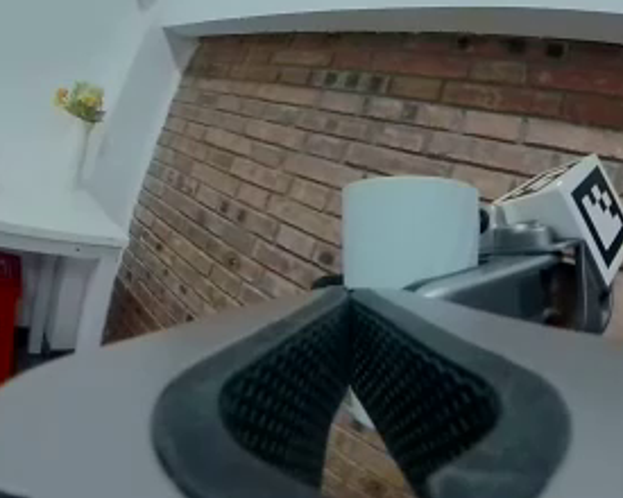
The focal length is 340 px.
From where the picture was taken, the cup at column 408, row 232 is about 16.0 cm away.
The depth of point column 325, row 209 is 77.0 cm.
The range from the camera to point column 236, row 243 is 93.1 cm.
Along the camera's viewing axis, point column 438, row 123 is 61.4 cm out.
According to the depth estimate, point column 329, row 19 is 65.7 cm from the camera.
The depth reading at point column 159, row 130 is 121.4 cm.
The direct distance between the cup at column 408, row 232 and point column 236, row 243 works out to 80.9 cm.
